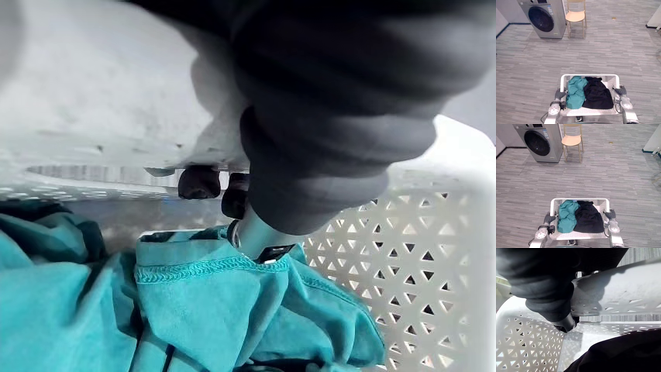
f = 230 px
I'm wondering how far point x=297, y=196 is from point x=120, y=157. (Unit: centimeters)
5.1
what is distance of point x=330, y=237 to the camera
(Unit: centimeters)
21.0
What's the range from the camera to point x=120, y=157? (Unit: centimeters)
6.6
At what distance from the camera does point x=297, y=196 appear? (Unit: centimeters)
6.3
